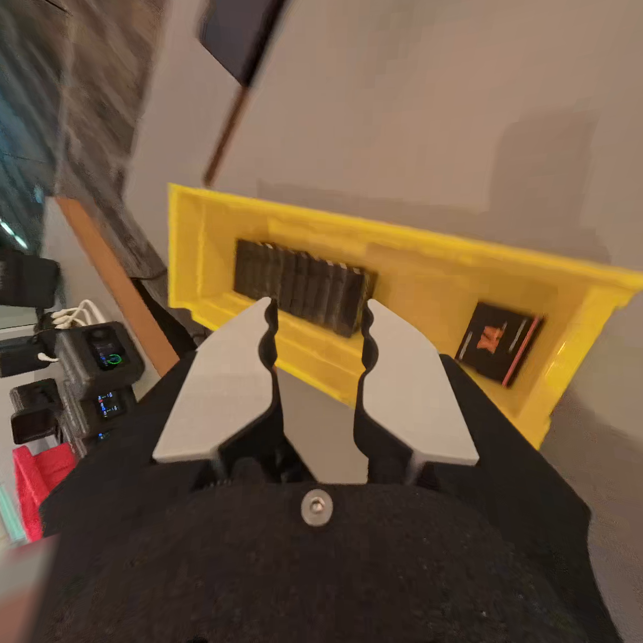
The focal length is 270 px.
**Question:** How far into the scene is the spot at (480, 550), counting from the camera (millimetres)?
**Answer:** about 44 millimetres

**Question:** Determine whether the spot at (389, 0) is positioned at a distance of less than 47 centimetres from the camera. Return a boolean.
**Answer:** true

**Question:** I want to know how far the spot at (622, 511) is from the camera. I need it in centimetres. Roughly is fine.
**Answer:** about 18 centimetres

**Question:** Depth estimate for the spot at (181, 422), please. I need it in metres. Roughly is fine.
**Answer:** about 0.07 metres

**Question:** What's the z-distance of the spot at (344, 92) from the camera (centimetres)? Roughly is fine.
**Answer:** about 23 centimetres

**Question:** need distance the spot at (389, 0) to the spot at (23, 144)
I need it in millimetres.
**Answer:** about 3951 millimetres

